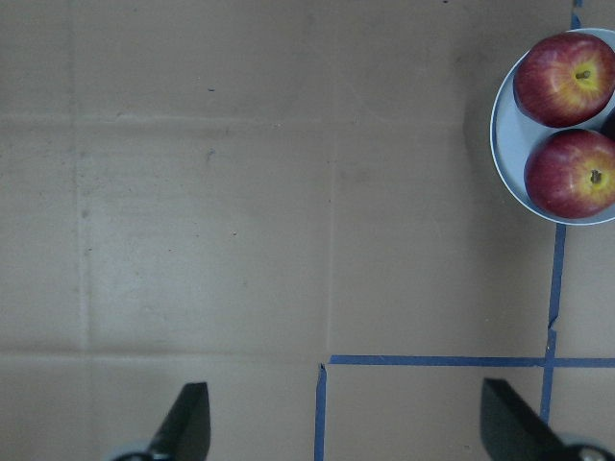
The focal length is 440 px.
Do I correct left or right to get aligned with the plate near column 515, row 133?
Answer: right
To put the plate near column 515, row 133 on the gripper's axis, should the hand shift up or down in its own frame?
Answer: up
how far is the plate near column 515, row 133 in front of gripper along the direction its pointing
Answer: 0.282 meters
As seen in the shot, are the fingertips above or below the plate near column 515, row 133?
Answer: below
